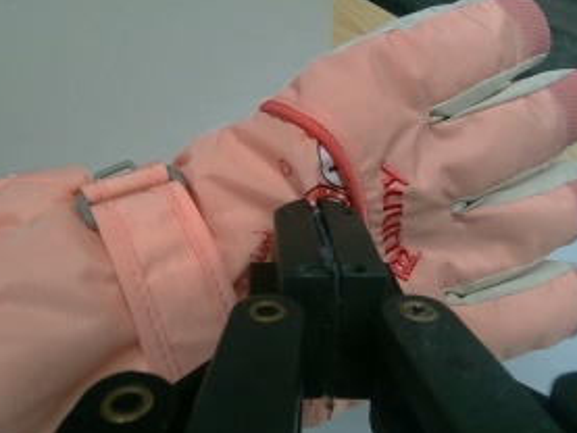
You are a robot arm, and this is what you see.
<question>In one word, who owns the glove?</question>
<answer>Unknown</answer>
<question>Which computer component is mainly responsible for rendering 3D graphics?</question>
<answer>The graphics card (GPU)</answer>
<question>Where along the depth axis is the spot at pixel (x=263, y=352), counting from the camera, in inches? Number only.</question>
<answer>2.4</answer>
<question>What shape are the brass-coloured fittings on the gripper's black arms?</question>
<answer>Round, like rings</answer>
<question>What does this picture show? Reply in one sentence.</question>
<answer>A black robotic gripper is positioned over a padded pink glove with red embroidery, lying on a pale surface.</answer>
